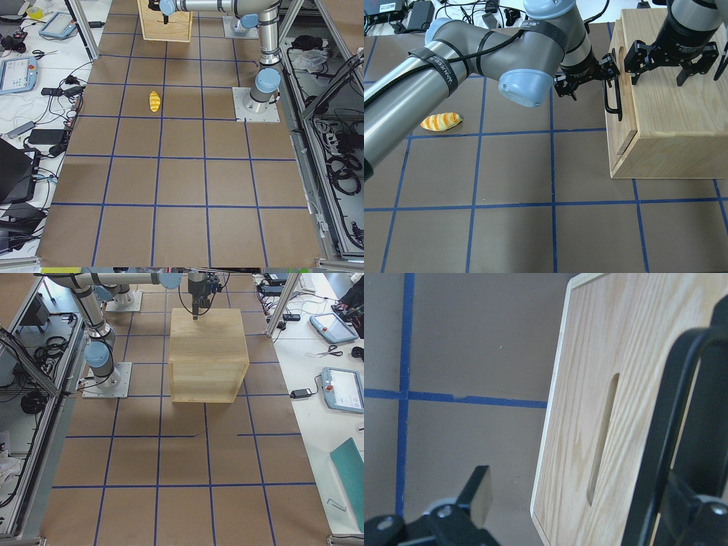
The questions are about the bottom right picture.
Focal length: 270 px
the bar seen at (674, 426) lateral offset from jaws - 43 mm to the right
